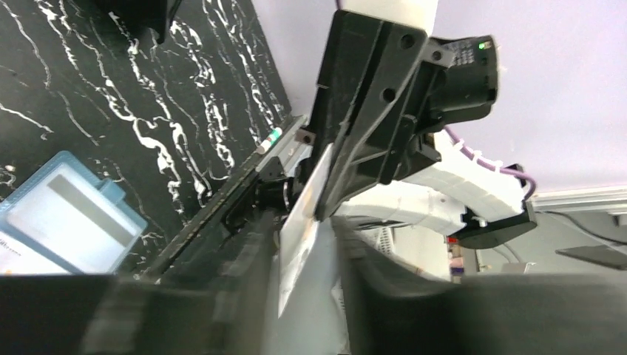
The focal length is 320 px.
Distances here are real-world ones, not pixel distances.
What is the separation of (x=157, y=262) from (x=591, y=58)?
0.715 metres

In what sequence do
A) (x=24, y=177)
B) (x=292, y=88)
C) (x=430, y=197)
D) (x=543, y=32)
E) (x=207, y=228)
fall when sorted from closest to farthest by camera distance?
(x=24, y=177)
(x=207, y=228)
(x=430, y=197)
(x=543, y=32)
(x=292, y=88)

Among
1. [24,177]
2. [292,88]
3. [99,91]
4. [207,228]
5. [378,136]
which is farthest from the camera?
[292,88]

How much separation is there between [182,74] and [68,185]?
212mm

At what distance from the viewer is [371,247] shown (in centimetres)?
10.1

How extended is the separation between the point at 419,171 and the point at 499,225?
179mm

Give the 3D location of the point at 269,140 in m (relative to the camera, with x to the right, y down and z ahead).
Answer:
(-0.071, -0.073, 0.590)

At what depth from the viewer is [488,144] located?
2.107 feet

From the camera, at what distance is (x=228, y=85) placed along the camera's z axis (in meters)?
0.501

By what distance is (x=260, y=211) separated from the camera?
0.514 meters

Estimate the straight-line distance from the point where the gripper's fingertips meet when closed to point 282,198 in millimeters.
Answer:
348

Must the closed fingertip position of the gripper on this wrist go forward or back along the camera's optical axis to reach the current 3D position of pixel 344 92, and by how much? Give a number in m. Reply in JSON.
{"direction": "forward", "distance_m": 0.034}

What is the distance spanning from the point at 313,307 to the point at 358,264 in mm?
631

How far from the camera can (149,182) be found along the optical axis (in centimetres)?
34.8

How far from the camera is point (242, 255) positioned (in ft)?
0.309

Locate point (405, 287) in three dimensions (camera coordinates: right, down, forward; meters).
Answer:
(0.020, 0.022, 0.067)

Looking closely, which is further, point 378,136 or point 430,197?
point 430,197

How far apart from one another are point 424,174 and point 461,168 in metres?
0.045

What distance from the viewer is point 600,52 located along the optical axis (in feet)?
1.683

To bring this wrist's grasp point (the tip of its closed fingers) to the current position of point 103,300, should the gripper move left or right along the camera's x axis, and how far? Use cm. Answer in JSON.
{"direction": "left", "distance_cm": 1.9}

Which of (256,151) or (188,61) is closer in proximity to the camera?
(188,61)

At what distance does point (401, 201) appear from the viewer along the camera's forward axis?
1.493 ft

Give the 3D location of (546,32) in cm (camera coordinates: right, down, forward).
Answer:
(39.0, -24.1, 51.5)

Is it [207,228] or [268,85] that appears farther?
[268,85]

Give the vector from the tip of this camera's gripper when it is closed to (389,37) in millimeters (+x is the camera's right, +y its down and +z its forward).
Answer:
(49, -100, 34)

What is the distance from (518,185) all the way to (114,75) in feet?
1.662

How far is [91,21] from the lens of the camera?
0.310 meters
